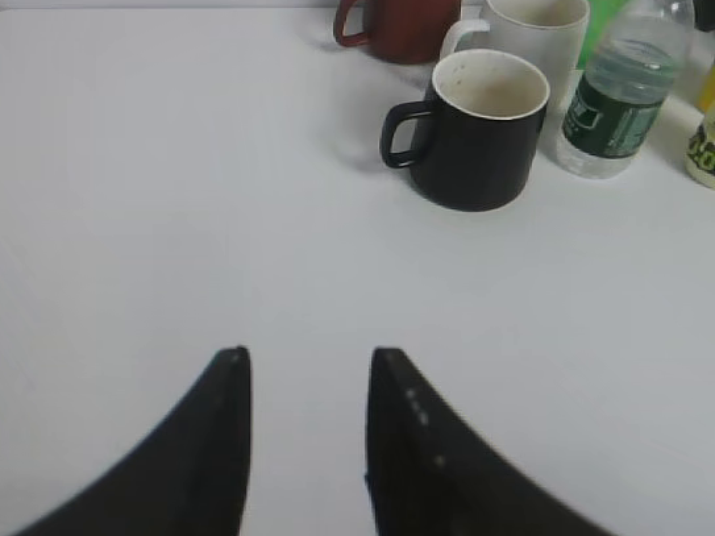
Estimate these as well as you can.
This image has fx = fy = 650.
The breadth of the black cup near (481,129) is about 10.3 centimeters.
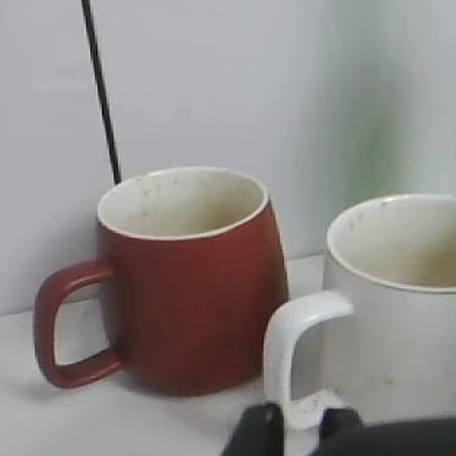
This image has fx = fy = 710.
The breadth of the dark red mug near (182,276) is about 10.6 centimeters.
